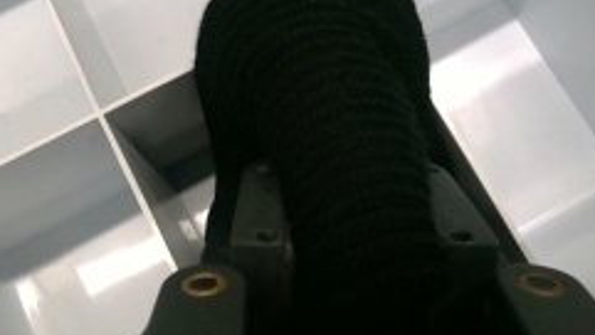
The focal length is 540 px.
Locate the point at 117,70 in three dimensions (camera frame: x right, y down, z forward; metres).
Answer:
(-0.057, -0.031, 0.168)

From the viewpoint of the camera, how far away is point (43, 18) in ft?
0.56

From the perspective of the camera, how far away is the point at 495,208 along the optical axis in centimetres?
9.0

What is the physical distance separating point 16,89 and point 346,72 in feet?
0.41

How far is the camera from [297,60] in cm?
8.4

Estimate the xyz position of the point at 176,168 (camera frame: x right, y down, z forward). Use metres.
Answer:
(-0.036, 0.000, 0.157)

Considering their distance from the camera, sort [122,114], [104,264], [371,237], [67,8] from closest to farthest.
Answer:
[371,237], [122,114], [67,8], [104,264]

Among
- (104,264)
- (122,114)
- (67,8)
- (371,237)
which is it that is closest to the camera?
(371,237)

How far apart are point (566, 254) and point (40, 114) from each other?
15.8 centimetres

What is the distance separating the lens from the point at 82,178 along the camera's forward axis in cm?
13.1

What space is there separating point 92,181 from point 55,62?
0.05 m

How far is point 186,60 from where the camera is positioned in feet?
0.55

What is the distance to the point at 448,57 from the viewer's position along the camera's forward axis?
171 mm

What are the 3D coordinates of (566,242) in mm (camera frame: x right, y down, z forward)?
(75, 21, 150)

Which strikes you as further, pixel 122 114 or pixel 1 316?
pixel 1 316

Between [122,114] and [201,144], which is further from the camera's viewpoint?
[201,144]

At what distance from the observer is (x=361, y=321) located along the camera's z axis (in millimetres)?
75

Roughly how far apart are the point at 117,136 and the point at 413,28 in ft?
0.21

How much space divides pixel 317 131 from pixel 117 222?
9.6 cm

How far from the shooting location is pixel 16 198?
4.83 inches

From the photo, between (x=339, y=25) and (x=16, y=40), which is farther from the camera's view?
(x=16, y=40)

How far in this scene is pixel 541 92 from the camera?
16.7 centimetres

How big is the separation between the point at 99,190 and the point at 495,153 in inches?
4.54
